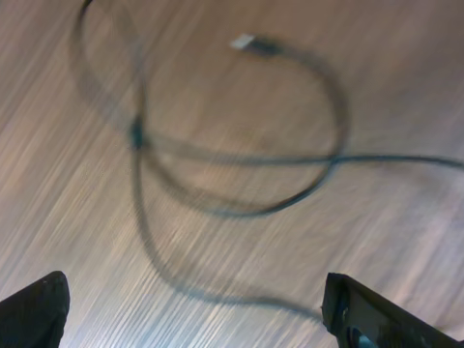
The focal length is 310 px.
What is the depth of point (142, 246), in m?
0.248
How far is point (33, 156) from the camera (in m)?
0.314
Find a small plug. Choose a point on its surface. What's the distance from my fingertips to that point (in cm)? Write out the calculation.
Where the fingertips would meet: at (200, 288), depth ≈ 9.5 cm
Small plug: at (252, 43), depth ≈ 25.0 cm
Forward = object depth − fingertip depth = 25.0 − 9.5 = 15.5 cm
Right of the fingertips ≈ 4.2 cm
Down from the fingertips ≈ -13.8 cm
Total distance = √(forward² + right² + down²) = √(15.5² + 4.2² + (-13.8)²) = 21.2 cm
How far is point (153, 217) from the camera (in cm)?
25.0
